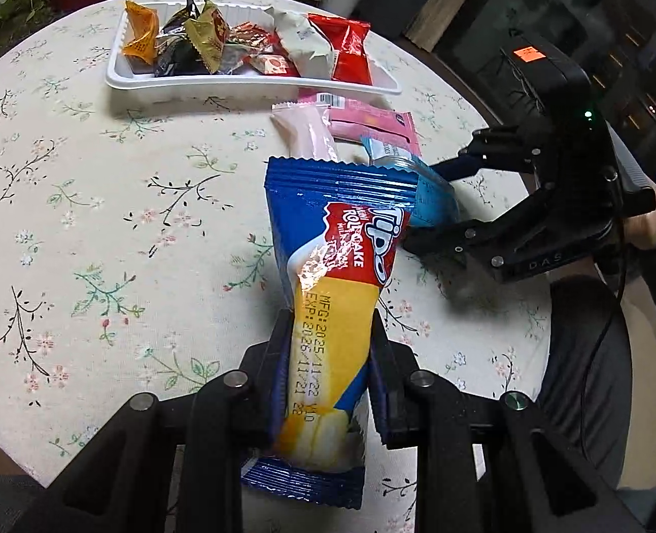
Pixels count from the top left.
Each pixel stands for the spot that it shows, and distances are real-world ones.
measured distance pixel x=226, y=122 to pixel x=151, y=214: 9.9 centimeters
more distant of pixel x=156, y=230 / pixel x=113, y=403: Pixel x=156, y=230
pixel x=327, y=280 to pixel x=478, y=269 dist: 17.6 centimeters
pixel x=151, y=214 vs pixel x=467, y=294 farther: Pixel x=467, y=294
d(pixel x=467, y=294, pixel x=156, y=230): 20.8 centimeters
